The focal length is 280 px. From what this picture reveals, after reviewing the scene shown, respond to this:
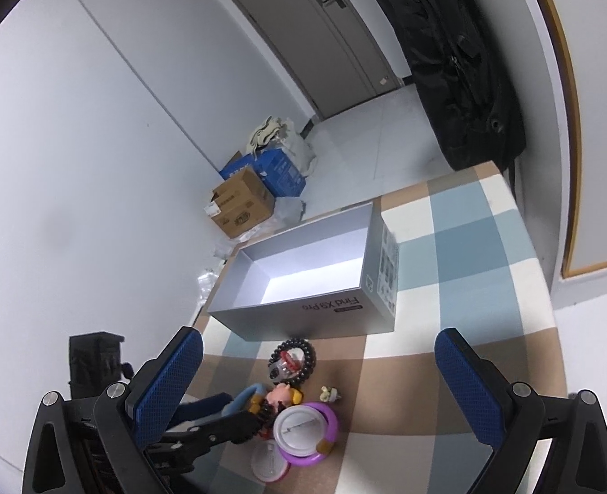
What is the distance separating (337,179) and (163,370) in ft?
4.74

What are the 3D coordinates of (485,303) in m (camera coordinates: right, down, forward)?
(0.136, 0.043, 0.173)

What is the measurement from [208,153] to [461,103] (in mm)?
1365

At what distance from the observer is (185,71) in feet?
4.39

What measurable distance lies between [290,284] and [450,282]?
0.19 meters

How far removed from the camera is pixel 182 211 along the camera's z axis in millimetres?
1224

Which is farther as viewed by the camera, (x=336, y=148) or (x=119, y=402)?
(x=336, y=148)

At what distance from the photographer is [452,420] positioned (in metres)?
0.13

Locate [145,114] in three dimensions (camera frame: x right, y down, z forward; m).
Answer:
(-0.799, -0.656, 1.102)

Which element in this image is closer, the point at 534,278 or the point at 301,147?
the point at 534,278

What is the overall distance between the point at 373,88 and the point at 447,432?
258.1 centimetres

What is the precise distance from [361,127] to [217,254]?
4.304 feet

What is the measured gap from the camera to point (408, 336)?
19.8 centimetres

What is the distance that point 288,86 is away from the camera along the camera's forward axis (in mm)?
2288

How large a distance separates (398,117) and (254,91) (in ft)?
3.62

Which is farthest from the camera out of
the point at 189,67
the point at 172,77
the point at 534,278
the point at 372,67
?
the point at 372,67

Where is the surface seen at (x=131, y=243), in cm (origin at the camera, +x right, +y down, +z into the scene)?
(-71.3, -1.4, 98.9)

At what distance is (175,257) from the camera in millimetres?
1152

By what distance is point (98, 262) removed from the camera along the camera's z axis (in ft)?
2.82

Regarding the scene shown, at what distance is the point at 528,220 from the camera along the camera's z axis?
1.627 ft

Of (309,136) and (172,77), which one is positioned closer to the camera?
(172,77)

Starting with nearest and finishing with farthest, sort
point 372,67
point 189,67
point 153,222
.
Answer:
point 153,222 < point 189,67 < point 372,67

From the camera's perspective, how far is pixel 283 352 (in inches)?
9.37
